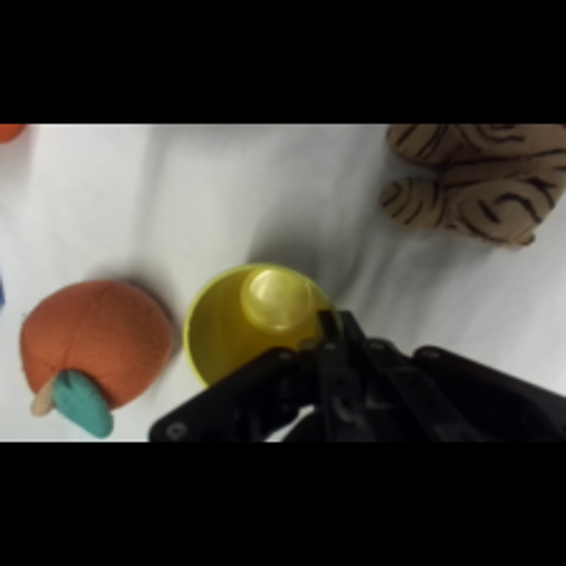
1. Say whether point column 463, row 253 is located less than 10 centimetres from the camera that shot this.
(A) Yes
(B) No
(B)
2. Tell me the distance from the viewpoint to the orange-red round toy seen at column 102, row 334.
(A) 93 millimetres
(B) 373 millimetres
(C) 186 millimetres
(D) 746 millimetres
(C)
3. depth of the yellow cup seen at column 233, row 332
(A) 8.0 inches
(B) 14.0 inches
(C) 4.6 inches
(A)
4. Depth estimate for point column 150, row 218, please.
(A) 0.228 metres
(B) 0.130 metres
(A)
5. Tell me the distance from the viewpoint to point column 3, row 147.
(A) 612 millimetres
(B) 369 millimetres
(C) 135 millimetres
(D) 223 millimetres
(D)
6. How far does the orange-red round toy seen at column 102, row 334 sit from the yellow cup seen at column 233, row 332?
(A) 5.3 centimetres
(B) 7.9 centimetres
(B)
